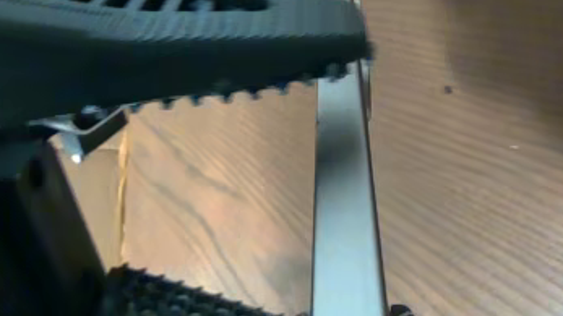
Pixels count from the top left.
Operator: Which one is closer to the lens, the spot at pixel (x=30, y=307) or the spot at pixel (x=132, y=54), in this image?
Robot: Of the spot at pixel (x=30, y=307) and the spot at pixel (x=132, y=54), the shallower in depth is the spot at pixel (x=132, y=54).
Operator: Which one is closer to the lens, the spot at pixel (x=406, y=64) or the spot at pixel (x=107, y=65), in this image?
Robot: Of the spot at pixel (x=406, y=64) and the spot at pixel (x=107, y=65), the shallower in depth is the spot at pixel (x=107, y=65).
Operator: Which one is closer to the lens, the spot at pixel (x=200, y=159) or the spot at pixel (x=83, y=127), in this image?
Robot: Of the spot at pixel (x=200, y=159) and the spot at pixel (x=83, y=127), the shallower in depth is the spot at pixel (x=83, y=127).
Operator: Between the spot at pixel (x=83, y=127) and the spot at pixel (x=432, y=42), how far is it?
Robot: The spot at pixel (x=432, y=42) and the spot at pixel (x=83, y=127) are 14.6 centimeters apart.
